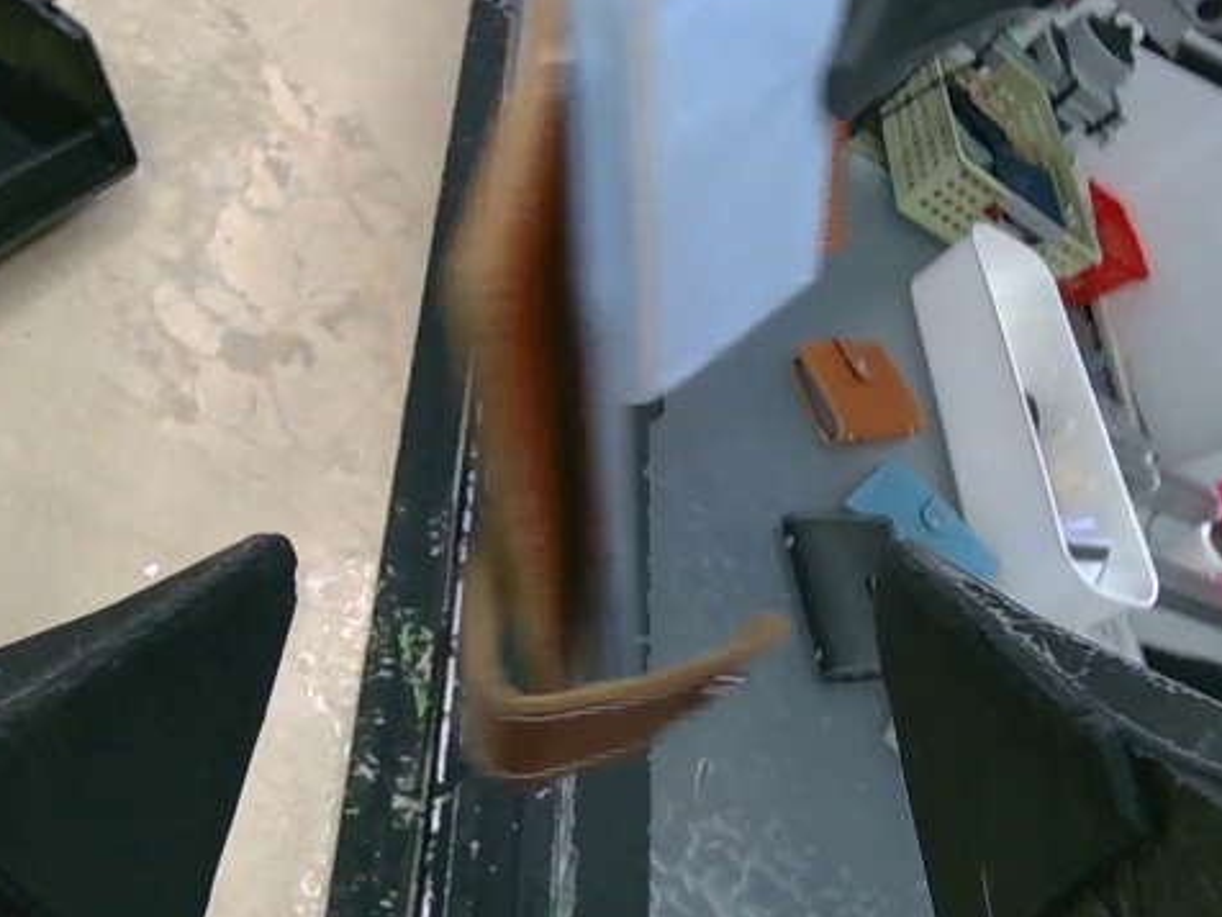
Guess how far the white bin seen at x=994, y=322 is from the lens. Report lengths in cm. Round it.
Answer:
Maybe 78 cm.
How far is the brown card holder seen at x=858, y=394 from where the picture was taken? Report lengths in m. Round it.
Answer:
Somewhere near 0.73 m.
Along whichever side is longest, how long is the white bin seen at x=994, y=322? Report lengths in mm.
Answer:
I make the white bin seen at x=994, y=322 about 327 mm.
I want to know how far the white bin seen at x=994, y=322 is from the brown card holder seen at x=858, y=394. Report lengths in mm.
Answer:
Roughly 139 mm in a straight line.
